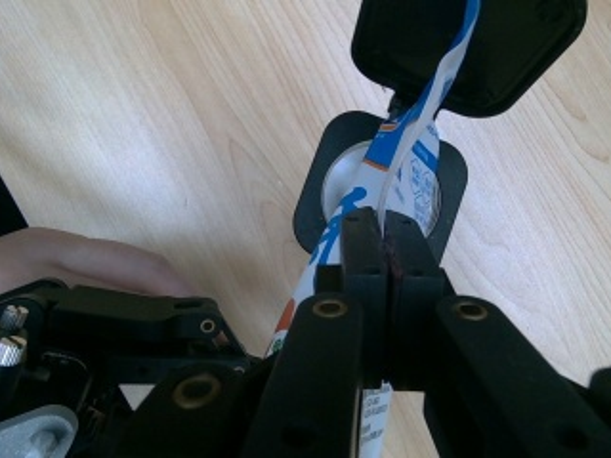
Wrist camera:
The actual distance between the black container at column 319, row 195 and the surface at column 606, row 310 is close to 228 millimetres.
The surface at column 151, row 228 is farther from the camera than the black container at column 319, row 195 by 84 millimetres.
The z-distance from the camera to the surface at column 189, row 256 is 278 millimetres.
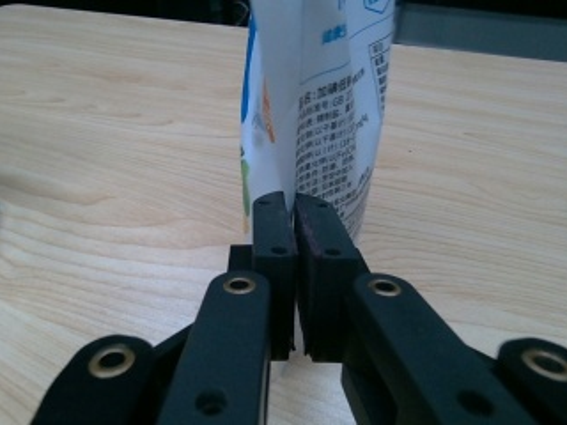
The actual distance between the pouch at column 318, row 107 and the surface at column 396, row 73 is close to 317 millimetres.
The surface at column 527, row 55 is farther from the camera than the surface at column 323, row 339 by 1275 millimetres.
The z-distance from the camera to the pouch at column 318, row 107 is 97 millimetres.
